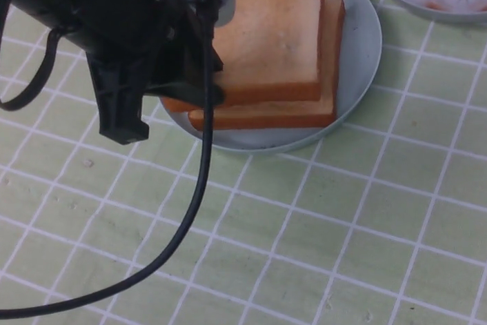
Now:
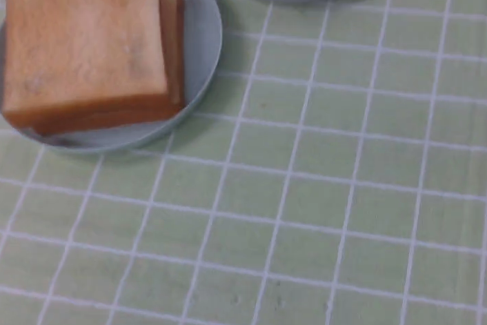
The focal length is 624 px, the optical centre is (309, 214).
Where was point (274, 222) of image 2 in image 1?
[415, 245]
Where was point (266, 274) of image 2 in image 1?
[401, 297]
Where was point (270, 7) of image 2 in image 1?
[432, 23]
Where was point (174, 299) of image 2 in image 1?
[306, 306]
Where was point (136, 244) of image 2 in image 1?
[275, 246]
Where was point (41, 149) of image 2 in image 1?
[196, 142]
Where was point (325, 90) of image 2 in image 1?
[483, 114]
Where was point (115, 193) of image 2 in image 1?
[260, 193]
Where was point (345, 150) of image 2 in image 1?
out of view
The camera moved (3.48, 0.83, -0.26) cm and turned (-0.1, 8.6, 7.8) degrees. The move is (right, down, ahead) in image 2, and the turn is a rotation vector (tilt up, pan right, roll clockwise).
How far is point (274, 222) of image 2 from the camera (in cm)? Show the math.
Same point in image 1: (415, 245)
Lens distortion: small
Without the rotation = (415, 245) rotated by (0.1, -8.6, -7.8) degrees = (324, 235)
Parallax in x = 324 - 274 = 50 px
Pixels from centre = 324 - 309 = 15 px
Depth = (focal length * move right - pixels from centre * move ahead) / parallax = (624 * 3.48 - 15 * (-0.26)) / 50 = (2171.52 - (-3.9)) / 50 = 2175.42 / 50 = 43.5 cm
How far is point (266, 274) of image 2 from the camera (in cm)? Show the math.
Same point in image 1: (401, 297)
Lens distortion: small
Without the rotation = (401, 297) rotated by (0.1, -8.6, -7.8) degrees = (317, 288)
Parallax in x = 317 - 266 = 51 px
Pixels from centre = 317 - 309 = 8 px
Depth = (focal length * move right - pixels from centre * move ahead) / parallax = (624 * 3.48 - 8 * (-0.26)) / 51 = (2171.52 - (-2.08)) / 51 = 2173.6 / 51 = 42.6 cm
